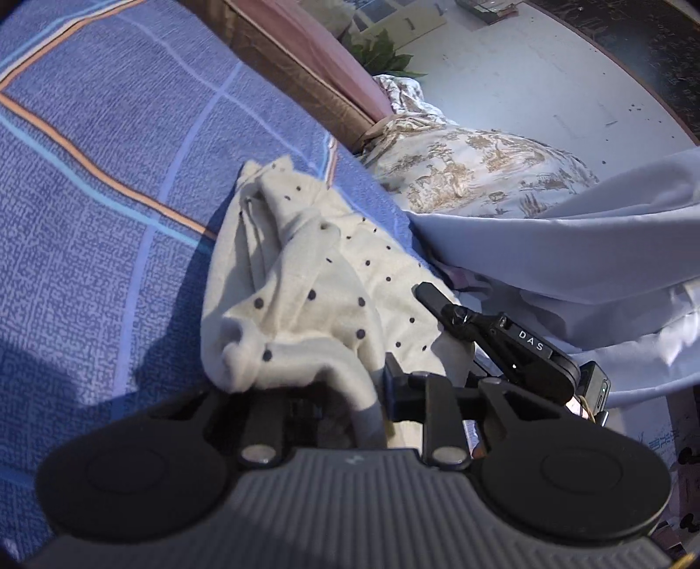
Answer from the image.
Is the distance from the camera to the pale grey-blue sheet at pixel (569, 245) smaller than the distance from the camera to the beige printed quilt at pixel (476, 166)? Yes.
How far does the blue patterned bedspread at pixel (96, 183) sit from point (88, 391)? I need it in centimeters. That's roughly 11.0 centimeters.
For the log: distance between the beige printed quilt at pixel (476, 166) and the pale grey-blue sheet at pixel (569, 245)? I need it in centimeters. I get 53.8 centimeters.
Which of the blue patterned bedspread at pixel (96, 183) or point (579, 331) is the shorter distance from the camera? Looks like the blue patterned bedspread at pixel (96, 183).
